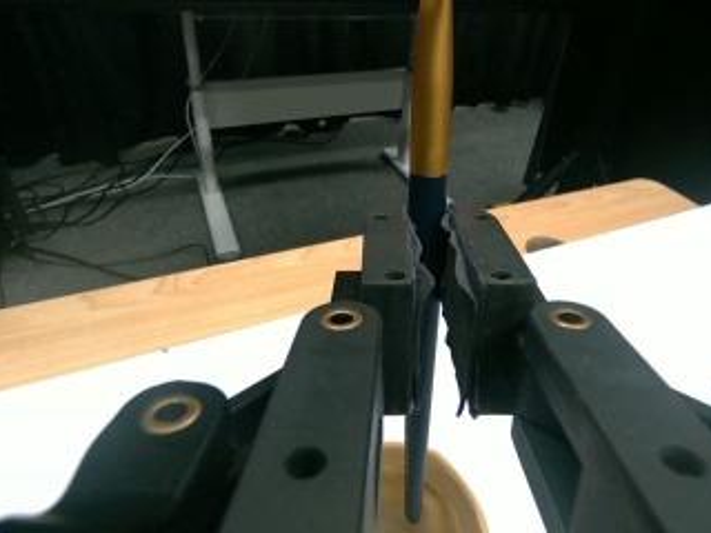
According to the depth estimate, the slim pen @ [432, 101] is 0.10 meters from the camera.
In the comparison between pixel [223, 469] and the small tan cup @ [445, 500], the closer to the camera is pixel [223, 469].
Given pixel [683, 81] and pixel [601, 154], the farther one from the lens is pixel [601, 154].
